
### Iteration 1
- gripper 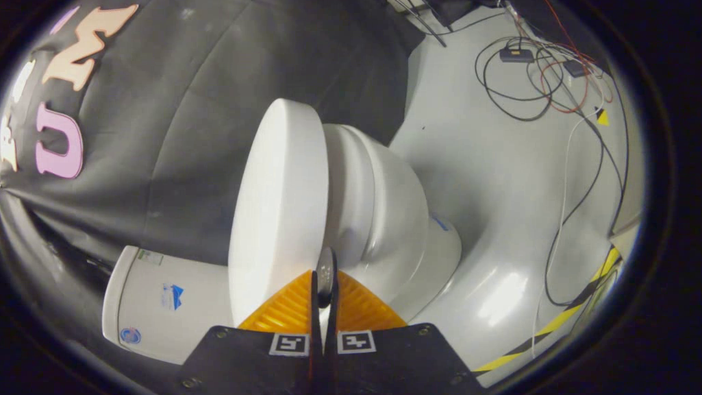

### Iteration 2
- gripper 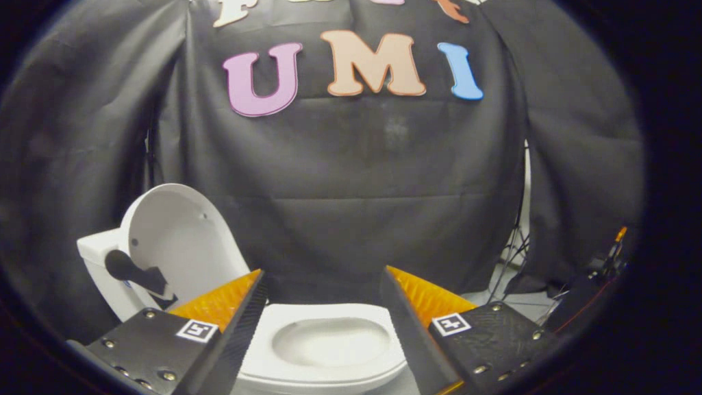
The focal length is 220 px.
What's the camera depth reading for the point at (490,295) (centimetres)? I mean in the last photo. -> 94.8 centimeters
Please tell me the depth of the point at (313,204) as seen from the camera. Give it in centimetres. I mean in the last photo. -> 74.8 centimeters
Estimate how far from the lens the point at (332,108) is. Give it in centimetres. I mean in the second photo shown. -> 70.0 centimeters
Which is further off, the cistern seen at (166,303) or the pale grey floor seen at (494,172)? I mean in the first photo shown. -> the pale grey floor
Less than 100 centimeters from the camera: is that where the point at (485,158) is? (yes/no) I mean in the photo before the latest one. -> yes
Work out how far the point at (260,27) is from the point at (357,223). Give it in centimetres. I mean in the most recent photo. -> 96.6 centimeters
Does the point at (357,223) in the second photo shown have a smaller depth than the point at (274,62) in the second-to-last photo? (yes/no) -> no
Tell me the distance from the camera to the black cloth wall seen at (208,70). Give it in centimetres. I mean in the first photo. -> 42.3 centimeters
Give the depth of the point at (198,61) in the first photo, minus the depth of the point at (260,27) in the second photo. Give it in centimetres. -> -19.5 centimeters
